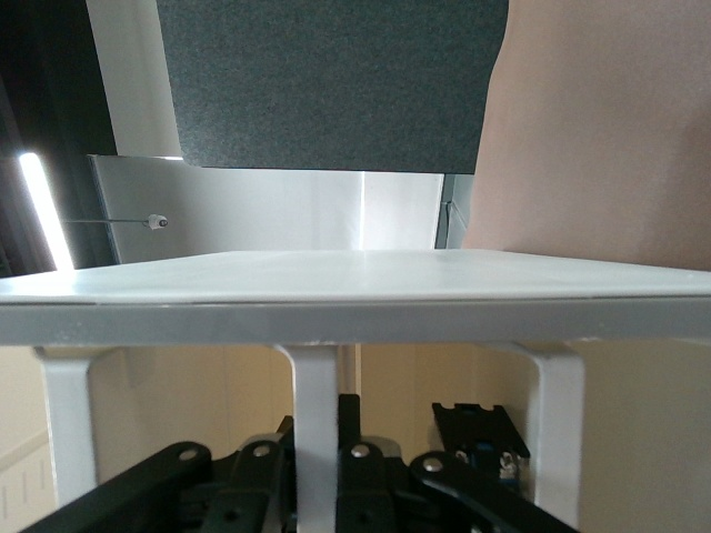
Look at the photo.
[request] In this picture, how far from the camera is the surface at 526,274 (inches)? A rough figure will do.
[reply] That's 6 inches.
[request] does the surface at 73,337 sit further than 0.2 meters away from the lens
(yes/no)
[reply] no
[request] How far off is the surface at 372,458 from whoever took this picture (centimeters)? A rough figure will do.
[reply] Approximately 12 centimeters.
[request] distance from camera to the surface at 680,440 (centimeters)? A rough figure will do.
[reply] It's 16 centimeters away.
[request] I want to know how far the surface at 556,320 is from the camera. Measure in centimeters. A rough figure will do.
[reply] Somewhere near 11 centimeters.
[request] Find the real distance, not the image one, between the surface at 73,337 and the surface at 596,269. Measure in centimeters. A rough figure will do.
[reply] My estimate is 19 centimeters.
